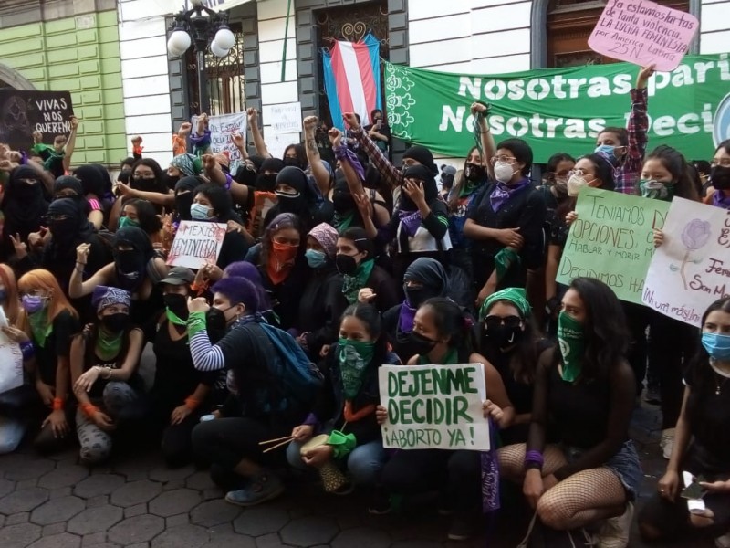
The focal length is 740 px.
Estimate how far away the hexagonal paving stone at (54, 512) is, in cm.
416.4
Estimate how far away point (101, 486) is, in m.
4.465
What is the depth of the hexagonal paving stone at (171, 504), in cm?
419.9
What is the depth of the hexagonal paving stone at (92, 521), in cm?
403.1
